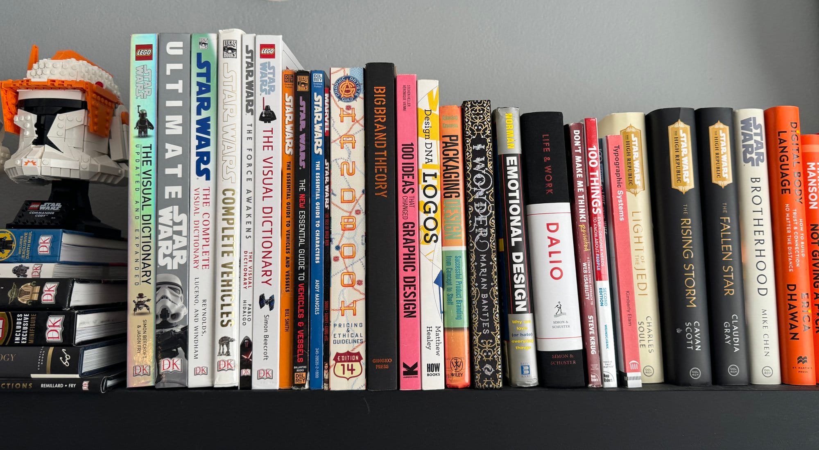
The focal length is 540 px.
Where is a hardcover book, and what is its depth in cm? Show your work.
Location: (200, 208)
Edges: (200, 385), (203, 33)
Size in pixels = sqrt((203 - 200)^2 + (385 - 33)^2) = 352 px
Physical size ≈ 30.6 cm
Distance from the camera = focal length * physical size / size in pixels = 540 * 30.6 / 352 = 46.9 cm
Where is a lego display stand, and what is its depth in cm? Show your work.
Location: (64, 211)
Edges: (19, 208), (119, 231)
Size in pixels = sqrt((119 - 19)^2 + (231 - 208)^2) = 103 px
Physical size ≈ 9.6 cm
Distance from the camera = focal length * physical size / size in pixels = 540 * 9.6 / 103 = 50.3 cm
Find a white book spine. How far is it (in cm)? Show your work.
Location: (228, 208)
Edges: (226, 385), (231, 28)
Size in pixels = sqrt((231 - 226)^2 + (385 - 28)^2) = 357 px
Physical size ≈ 30.9 cm
Distance from the camera = focal length * physical size / size in pixels = 540 * 30.9 / 357 = 46.7 cm
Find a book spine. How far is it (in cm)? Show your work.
Location: (246, 211)
Edges: (244, 388), (249, 34)
Size in pixels = sqrt((249 - 244)^2 + (388 - 34)^2) = 354 px
Physical size ≈ 30.9 cm
Distance from the camera = focal length * physical size / size in pixels = 540 * 30.9 / 354 = 47.1 cm
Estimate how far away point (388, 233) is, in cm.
46.5
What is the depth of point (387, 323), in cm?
46.0
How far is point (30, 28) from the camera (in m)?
0.629
